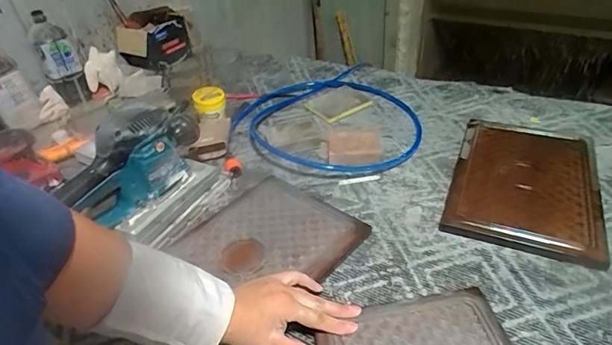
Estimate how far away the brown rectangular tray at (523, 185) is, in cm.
67.6
